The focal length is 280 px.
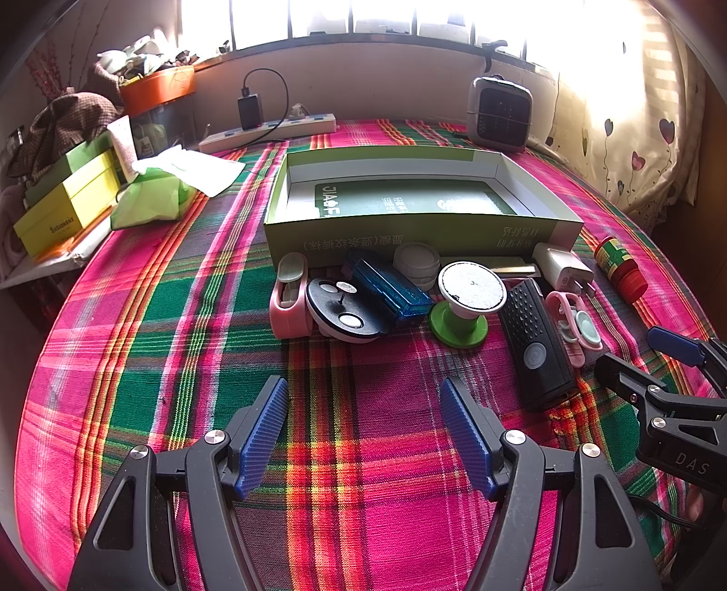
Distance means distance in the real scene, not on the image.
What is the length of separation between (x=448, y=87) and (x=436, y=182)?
44.5cm

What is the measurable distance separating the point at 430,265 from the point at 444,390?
7.7cm

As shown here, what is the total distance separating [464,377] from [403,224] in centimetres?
9.2

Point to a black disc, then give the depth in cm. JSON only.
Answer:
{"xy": [346, 314], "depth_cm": 12.8}

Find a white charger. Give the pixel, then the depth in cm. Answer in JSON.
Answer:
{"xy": [561, 271], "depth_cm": 14.2}

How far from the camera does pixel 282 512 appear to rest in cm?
8.6

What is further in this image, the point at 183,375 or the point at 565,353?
the point at 183,375

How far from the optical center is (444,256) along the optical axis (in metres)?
0.18

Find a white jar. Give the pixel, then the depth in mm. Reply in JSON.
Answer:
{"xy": [417, 264], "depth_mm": 158}

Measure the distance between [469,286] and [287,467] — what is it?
114 mm

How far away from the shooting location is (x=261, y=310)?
0.15m

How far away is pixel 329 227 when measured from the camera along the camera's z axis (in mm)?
153

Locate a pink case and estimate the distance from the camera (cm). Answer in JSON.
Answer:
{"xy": [287, 300], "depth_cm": 13.9}

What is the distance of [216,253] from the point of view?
0.19 metres

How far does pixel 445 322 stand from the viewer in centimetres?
14.3

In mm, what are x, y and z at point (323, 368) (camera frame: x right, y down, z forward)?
(-19, 28, 131)

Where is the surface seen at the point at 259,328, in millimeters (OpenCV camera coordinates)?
(-57, 11, 147)

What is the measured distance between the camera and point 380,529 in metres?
0.08

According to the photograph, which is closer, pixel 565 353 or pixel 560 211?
pixel 565 353

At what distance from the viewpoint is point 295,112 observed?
1.367 feet

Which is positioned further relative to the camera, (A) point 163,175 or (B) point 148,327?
(A) point 163,175

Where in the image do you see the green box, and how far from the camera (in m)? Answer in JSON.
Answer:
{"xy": [409, 237], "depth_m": 0.165}

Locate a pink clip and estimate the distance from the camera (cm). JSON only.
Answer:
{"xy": [575, 323], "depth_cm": 12.3}
